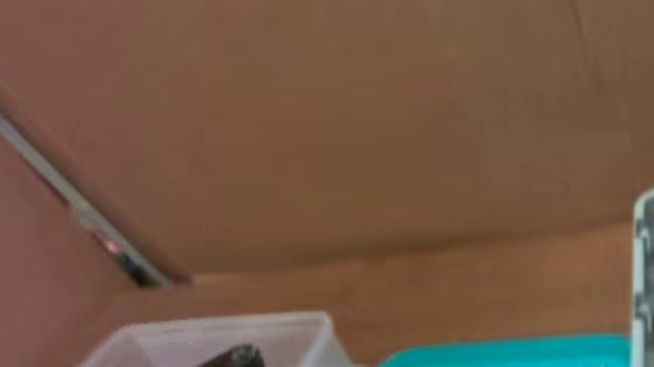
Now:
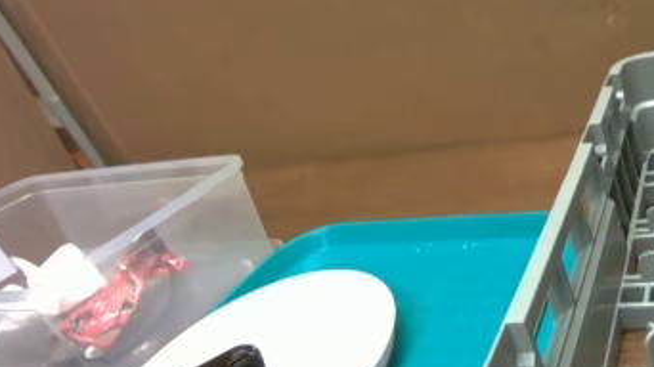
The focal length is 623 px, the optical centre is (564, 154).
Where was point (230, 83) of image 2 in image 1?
[270, 199]
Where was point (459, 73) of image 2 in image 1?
[487, 185]
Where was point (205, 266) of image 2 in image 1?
out of view
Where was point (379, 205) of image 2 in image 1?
[438, 315]
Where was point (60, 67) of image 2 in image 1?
[98, 193]
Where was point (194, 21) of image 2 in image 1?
[230, 153]
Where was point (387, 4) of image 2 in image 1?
[416, 135]
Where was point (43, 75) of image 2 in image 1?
[81, 199]
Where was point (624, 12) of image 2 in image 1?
[632, 134]
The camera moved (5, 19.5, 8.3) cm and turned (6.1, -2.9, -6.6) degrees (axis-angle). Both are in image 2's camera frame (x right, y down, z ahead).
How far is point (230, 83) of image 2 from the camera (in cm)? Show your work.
In image 1: (270, 199)
Lens distortion: small
Without the rotation = (270, 199) rotated by (-6.1, 2.9, 6.6) degrees = (298, 232)
Parallax in y = 232 - 83 = 149 px
Pixels from centre = 232 - 154 = 78 px
Depth = (focal length × move down - pixels from centre × move ahead) / parallax = (623 × 19.5 - 78 × 8.3) / 149 = (12148.5 - 647.4) / 149 = 11501.1 / 149 = 77.2 cm
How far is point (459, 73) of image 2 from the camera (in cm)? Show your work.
In image 1: (487, 185)
Lens distortion: small
Without the rotation = (487, 185) rotated by (-6.1, 2.9, 6.6) degrees = (511, 244)
Parallax in y = 244 - 73 = 171 px
Pixels from centre = 244 - 154 = 90 px
Depth = (focal length × move down - pixels from centre × move ahead) / parallax = (623 × 19.5 - 90 × 8.3) / 171 = (12148.5 - 747) / 171 = 11401.5 / 171 = 66.7 cm
